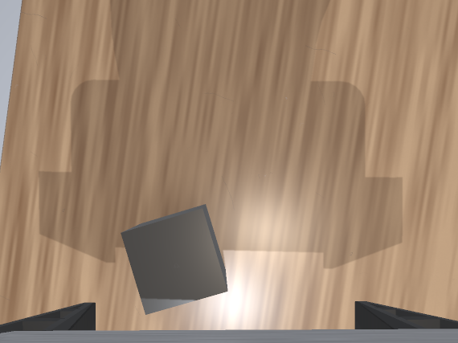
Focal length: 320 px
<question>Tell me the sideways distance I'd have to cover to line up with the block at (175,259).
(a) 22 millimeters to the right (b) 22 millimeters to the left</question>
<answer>(b)</answer>
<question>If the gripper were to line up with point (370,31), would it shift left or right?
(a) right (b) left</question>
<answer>(a)</answer>
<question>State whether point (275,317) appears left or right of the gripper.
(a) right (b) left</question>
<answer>(a)</answer>
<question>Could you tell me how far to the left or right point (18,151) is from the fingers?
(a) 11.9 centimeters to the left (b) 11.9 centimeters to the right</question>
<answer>(a)</answer>
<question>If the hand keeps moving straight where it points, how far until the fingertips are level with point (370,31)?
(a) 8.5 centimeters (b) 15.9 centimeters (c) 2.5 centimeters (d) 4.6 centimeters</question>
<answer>(d)</answer>
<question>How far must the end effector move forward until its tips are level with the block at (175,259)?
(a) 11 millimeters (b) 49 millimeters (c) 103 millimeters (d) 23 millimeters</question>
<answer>(a)</answer>
